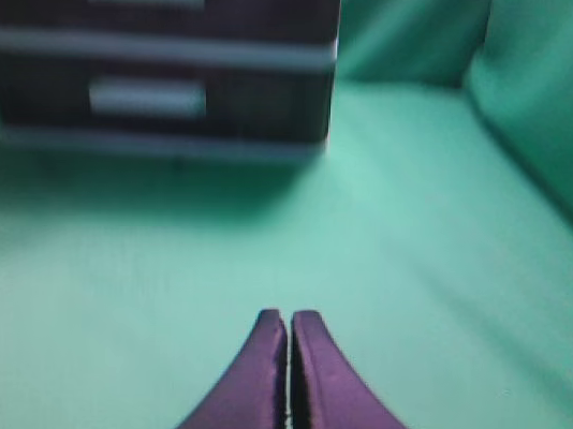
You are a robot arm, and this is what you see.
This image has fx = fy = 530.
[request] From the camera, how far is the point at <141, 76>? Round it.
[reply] Roughly 0.48 m.
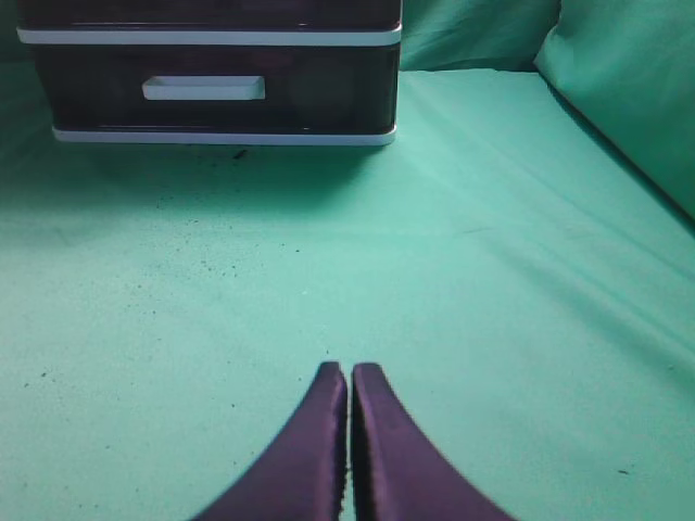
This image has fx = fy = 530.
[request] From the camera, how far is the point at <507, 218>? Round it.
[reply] Roughly 0.40 m.
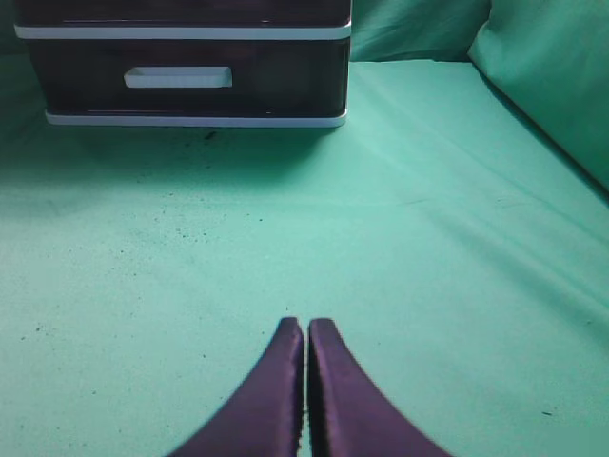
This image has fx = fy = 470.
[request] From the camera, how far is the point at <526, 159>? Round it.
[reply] Roughly 0.43 m.
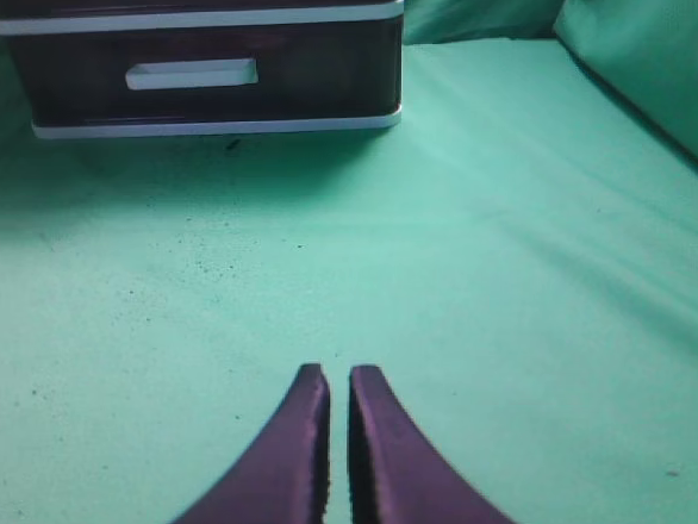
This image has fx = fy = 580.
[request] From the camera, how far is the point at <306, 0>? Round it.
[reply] Roughly 0.43 m.
